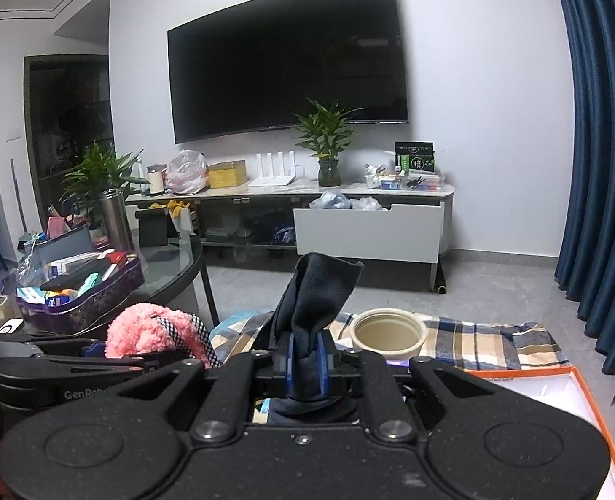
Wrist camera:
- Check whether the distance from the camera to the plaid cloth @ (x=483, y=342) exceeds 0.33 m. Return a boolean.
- True
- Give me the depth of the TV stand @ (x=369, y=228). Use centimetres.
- 124.3 cm
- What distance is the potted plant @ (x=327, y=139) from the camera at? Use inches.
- 54.3 in
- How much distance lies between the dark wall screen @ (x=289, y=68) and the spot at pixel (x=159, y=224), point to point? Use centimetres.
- 115.6 cm
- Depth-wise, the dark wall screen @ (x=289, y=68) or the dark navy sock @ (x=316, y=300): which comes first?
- The dark navy sock
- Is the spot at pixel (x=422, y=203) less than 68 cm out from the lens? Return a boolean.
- False
